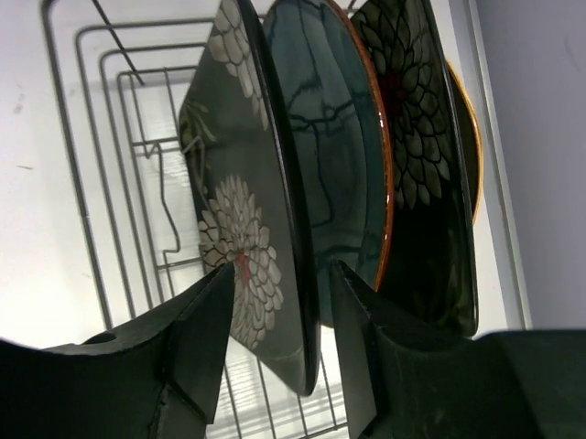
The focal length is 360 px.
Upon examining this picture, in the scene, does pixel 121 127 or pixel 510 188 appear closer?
pixel 121 127

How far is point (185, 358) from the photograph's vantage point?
0.083 metres

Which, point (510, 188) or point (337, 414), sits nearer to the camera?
point (337, 414)

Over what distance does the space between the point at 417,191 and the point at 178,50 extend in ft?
0.854

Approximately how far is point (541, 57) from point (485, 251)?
21.4 cm

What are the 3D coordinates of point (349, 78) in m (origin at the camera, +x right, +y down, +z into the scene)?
(0.024, -0.065, 0.162)

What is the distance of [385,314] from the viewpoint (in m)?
0.088

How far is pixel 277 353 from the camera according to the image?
0.187m

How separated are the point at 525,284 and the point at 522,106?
0.211 meters

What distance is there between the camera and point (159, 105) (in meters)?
0.329

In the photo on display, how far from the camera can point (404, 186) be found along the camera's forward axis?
22.0cm

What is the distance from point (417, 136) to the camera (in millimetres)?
202

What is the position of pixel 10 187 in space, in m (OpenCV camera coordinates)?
(-0.237, -0.029, 0.298)

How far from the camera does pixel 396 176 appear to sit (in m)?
0.225

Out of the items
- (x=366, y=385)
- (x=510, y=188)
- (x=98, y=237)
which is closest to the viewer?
(x=366, y=385)

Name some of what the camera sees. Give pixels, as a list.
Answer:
- glossy teal plate (339, 183)

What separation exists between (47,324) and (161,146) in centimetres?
18.1

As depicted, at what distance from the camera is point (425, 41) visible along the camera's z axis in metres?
0.174
